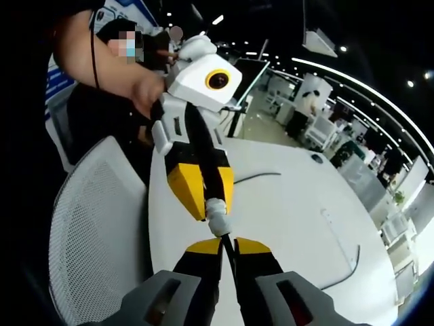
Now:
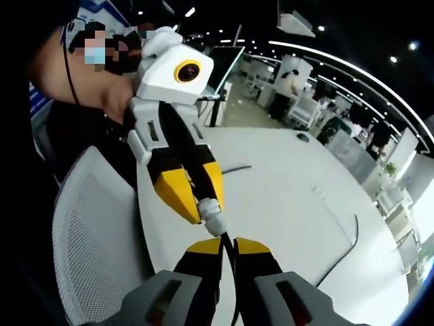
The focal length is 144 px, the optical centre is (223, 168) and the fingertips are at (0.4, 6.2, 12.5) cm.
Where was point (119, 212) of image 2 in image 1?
[127, 206]
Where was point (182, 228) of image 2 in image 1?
[184, 230]
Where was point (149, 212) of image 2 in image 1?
[156, 211]
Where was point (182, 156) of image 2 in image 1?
[199, 155]
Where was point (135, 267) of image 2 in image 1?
[134, 266]
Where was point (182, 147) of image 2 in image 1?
[201, 147]
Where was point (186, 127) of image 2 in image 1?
[207, 130]
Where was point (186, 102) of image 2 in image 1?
[211, 109]
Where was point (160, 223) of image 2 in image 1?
[166, 224]
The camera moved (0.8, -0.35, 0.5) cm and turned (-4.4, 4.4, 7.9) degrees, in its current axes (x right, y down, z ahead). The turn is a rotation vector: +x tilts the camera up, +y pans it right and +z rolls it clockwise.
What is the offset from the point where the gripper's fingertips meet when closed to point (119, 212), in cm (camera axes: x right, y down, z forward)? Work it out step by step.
Match in image 1: (127, 206)
Lens distortion: too large to triangulate
Depth by eye ≈ 24.1 cm
Right of the camera ≈ -22.6 cm
Down from the camera ≈ 9.4 cm
Offset = (right, down, depth) - fingertips = (-22.6, 9.4, 24.1) - (0.4, 6.2, 12.5) = (-23.0, 3.2, 11.6) cm
Between the fingers? no
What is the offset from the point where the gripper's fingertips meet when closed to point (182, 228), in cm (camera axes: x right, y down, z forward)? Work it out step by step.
Match in image 1: (184, 230)
Lens distortion: small
Corrected for the turn = (184, 230) rotated by (4.4, -4.4, -7.9) degrees = (181, 224)
Parallax in y = 224 - 228 = -4 px, too small to triangulate
Depth by eye ≈ 28.0 cm
Right of the camera ≈ -8.8 cm
Down from the camera ≈ 12.8 cm
Offset = (right, down, depth) - fingertips = (-8.8, 12.8, 28.0) - (0.4, 6.2, 12.5) = (-9.2, 6.6, 15.5) cm
Between the fingers? no
